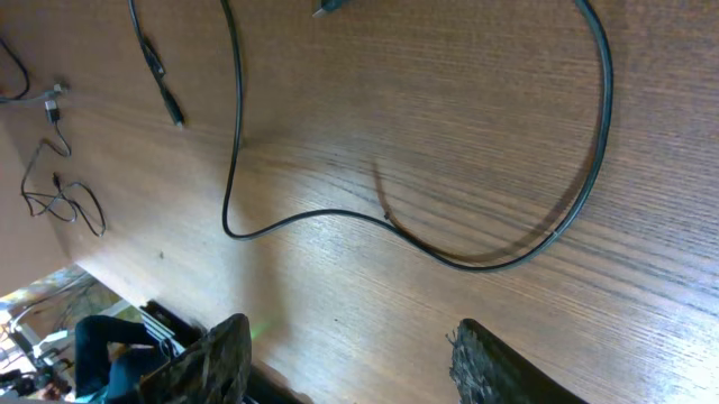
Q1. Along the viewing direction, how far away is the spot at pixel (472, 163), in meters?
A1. It's roughly 0.210 m from the lens.

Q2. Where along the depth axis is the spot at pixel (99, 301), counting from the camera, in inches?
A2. Roughly 85.6 in.

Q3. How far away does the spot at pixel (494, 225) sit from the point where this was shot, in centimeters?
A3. Looks like 21.8 cm.

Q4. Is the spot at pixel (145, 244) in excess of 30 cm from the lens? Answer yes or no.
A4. Yes

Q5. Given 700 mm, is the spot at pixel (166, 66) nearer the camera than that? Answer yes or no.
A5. Yes

